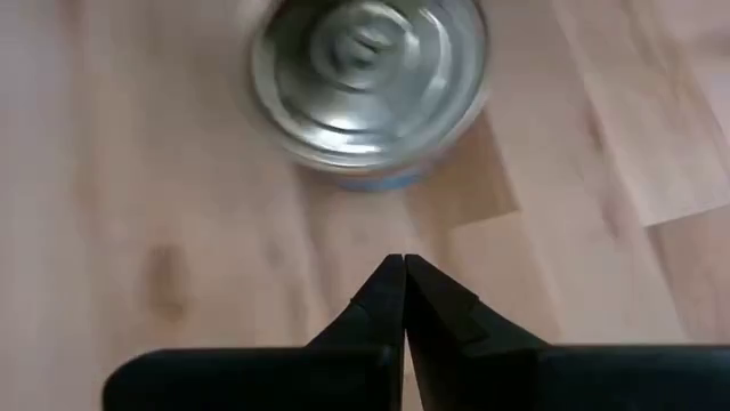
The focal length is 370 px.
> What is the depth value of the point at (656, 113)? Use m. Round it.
0.15 m
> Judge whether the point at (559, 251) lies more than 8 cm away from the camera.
Yes
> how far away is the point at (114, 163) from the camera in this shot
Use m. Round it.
0.17 m
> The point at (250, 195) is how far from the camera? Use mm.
163 mm
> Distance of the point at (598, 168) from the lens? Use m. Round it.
0.15 m
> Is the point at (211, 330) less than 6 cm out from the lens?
No
